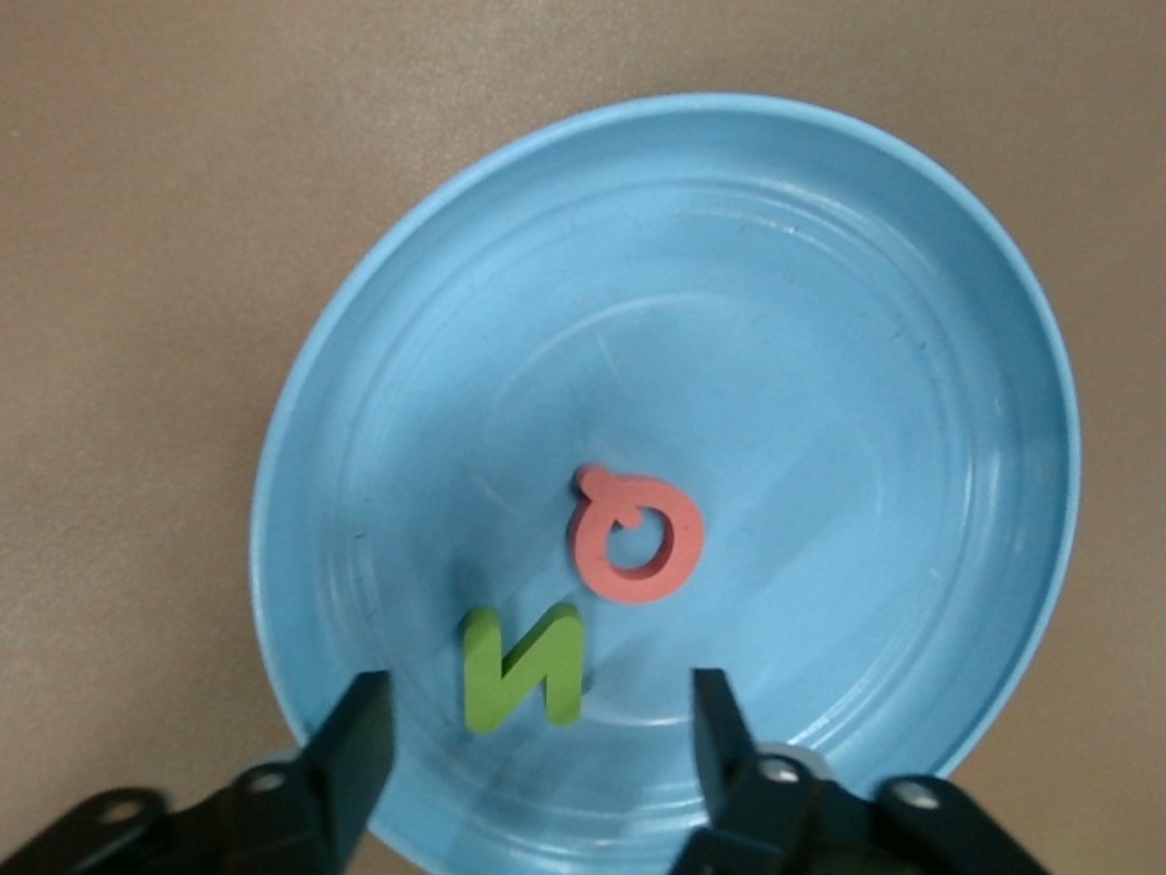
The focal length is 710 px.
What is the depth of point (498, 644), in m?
0.172
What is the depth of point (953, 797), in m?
0.102
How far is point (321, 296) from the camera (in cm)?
15.7
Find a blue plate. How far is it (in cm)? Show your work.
Location: (818, 276)
Edges: (255, 621), (1063, 341)
Size in the image = √((1063 - 255)² + (621 - 341)²) = 855 px
Physical size ≈ 19.0 cm
Depth = focal length × physical size / size in the image = 710 × 19.0 / 855 = 15.8 cm
